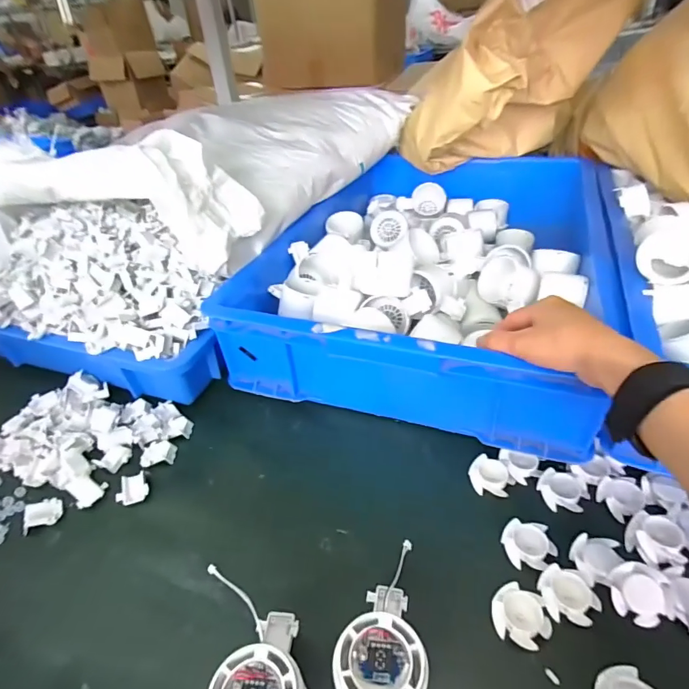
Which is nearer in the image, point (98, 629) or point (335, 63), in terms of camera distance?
point (98, 629)

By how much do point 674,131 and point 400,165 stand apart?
458 mm

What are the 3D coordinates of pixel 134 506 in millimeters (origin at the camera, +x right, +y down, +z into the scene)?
(-202, 155, 423)

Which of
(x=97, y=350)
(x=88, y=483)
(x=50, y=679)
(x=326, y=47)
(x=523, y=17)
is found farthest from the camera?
(x=326, y=47)

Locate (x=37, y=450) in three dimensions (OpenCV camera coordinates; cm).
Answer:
(-33.4, 11.5, 47.8)

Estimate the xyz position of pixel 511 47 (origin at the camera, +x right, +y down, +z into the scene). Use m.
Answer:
(0.236, -0.418, 0.619)

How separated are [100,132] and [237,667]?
5.950 feet

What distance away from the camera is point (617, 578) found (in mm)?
331

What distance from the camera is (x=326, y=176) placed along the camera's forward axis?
66.1 cm

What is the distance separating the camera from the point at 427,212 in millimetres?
805

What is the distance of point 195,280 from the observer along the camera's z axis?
1.731 ft

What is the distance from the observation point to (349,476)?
1.468 ft

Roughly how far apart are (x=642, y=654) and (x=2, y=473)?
1.962ft

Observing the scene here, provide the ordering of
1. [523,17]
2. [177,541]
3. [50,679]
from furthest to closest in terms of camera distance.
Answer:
[523,17] > [177,541] > [50,679]

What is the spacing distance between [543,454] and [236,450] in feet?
1.028

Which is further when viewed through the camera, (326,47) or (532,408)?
(326,47)

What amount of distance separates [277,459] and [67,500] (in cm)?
20.7

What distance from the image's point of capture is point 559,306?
364 millimetres

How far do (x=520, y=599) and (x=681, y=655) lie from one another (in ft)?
0.346

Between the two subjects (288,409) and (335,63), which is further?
(335,63)

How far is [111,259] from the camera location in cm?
51.9

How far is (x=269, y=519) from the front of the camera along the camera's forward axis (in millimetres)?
409

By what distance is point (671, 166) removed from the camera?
0.554m
